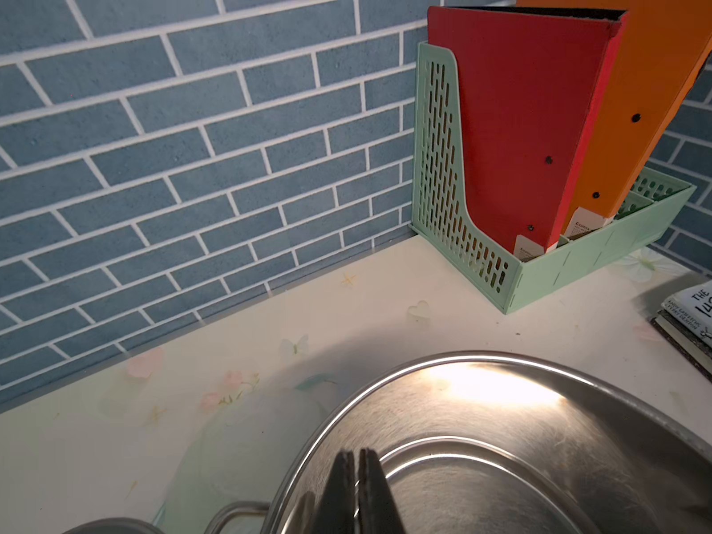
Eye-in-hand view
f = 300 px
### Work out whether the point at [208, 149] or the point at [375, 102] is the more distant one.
I think the point at [375, 102].

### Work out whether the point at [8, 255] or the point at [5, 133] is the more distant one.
I think the point at [8, 255].

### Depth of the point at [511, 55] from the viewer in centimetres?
31.0 cm.

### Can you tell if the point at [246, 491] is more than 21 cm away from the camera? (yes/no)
yes

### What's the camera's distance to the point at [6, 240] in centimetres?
I'd say 34.1 cm.

